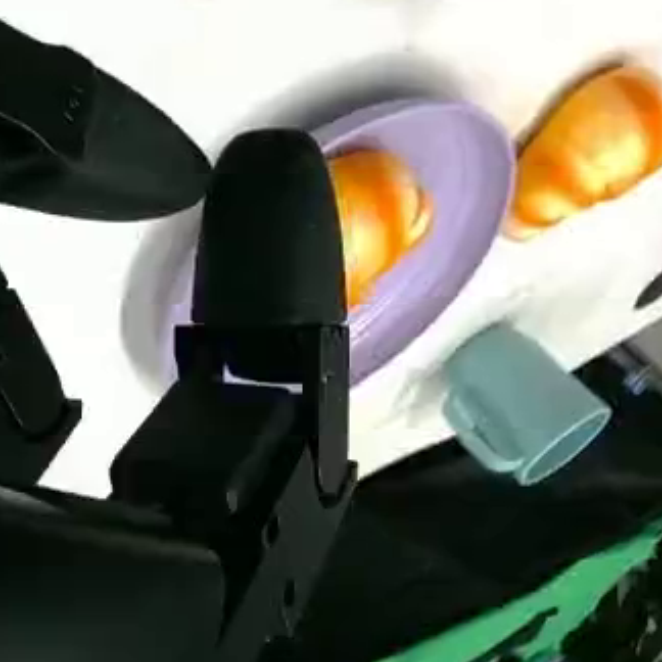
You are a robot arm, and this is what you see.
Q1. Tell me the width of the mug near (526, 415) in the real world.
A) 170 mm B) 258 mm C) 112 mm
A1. C

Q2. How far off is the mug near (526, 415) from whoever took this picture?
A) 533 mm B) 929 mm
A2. A

